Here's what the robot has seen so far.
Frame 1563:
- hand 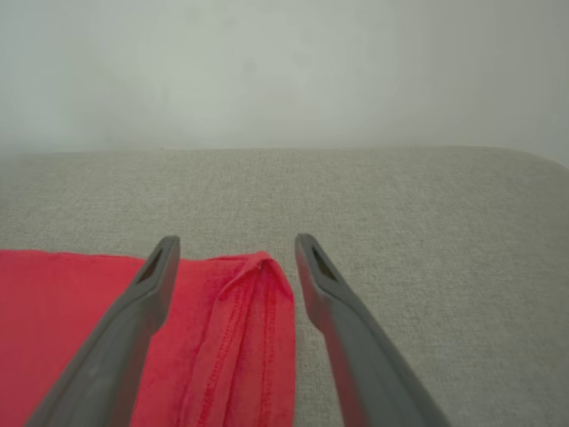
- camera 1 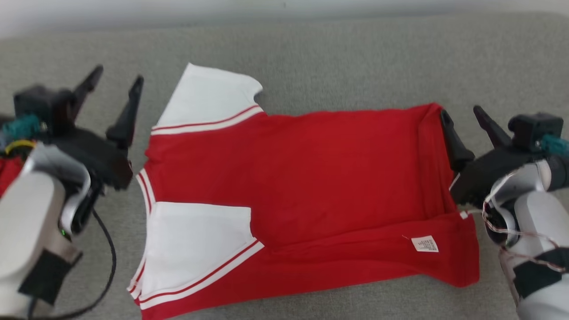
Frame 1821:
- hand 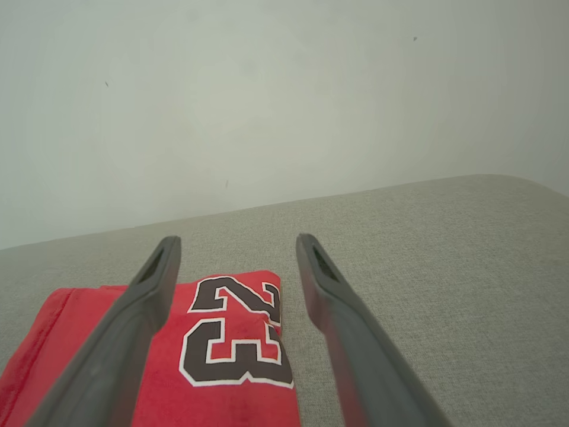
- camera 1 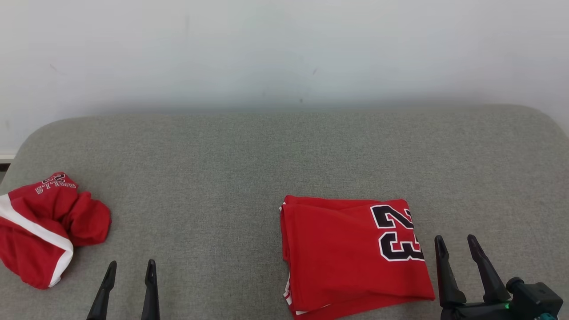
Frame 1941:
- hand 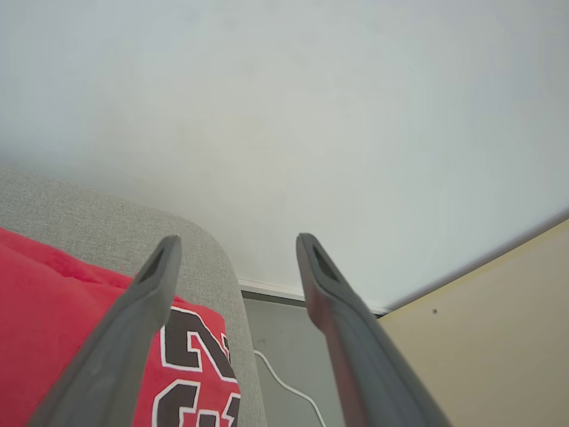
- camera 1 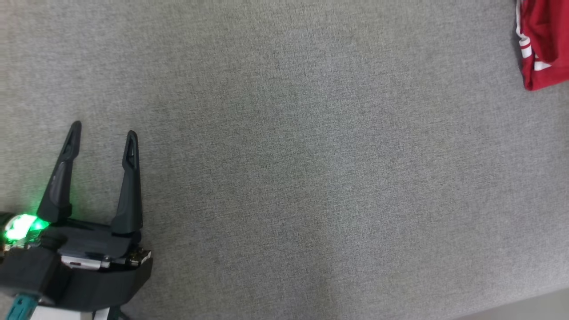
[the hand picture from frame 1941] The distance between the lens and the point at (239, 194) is 47.5 centimeters.
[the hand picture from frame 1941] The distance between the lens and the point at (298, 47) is 32.2 centimeters.
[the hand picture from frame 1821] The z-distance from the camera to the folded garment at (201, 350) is 19.2 centimeters.
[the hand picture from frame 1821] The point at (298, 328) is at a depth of 24.1 centimeters.
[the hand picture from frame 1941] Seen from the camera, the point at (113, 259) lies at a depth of 22.6 centimeters.
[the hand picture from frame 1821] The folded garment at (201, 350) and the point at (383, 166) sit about 53.0 centimeters from each other.
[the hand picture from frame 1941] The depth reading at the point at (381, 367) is 6.4 centimeters.
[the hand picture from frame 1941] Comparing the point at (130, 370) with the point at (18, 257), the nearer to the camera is the point at (130, 370).
